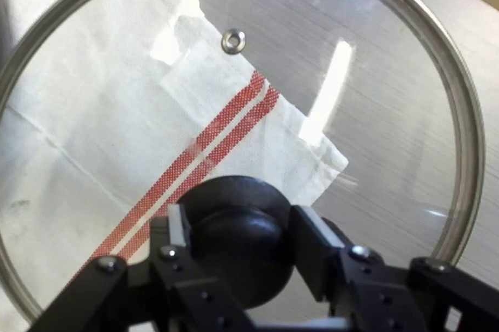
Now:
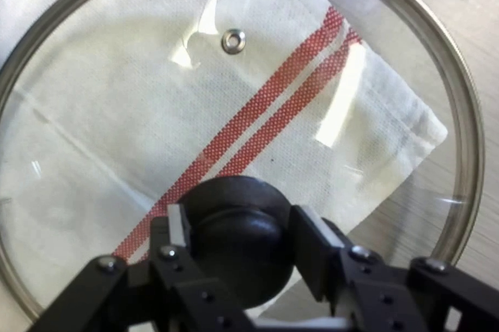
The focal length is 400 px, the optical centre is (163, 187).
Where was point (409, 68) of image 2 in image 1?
[317, 113]
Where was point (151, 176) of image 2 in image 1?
[128, 186]
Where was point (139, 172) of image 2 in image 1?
[119, 185]
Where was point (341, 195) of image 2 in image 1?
hidden
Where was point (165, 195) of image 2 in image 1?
[139, 202]
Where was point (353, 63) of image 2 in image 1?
[274, 109]
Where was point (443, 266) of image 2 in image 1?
on the gripper
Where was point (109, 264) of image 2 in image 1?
on the gripper
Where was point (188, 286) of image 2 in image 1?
on the gripper
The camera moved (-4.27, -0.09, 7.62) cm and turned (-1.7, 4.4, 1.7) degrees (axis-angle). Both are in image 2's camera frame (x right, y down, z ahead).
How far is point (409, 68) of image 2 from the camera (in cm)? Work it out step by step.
Same point in image 1: (317, 113)
Lens distortion: small
With the camera's turn undone = (317, 113) rotated by (1.7, -4.4, -1.7) degrees = (281, 99)
Shift in x = 281 - 409 = -128 px
Pixels from centre = 281 - 163 = 118 px
Depth = (focal length × move right - pixels from centre × move ahead) / shift = (400 × (-4.27) - 118 × 7.62) / (-128) = (-1708 - 899.16) / (-128) = -2607.16 / (-128) = 20.4 cm
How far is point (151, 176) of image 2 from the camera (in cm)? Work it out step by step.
Same point in image 1: (128, 186)
Lens distortion: small
With the camera's turn undone = (128, 186) rotated by (1.7, -4.4, -1.7) degrees = (97, 176)
Shift in x = 97 - 151 = -54 px
Pixels from centre = 97 - 163 = -66 px
Depth = (focal length × move right - pixels from centre × move ahead) / shift = (400 × (-4.27) - (-66) × 7.62) / (-54) = (-1708 - (-502.92)) / (-54) = -1205.08 / (-54) = 22.3 cm
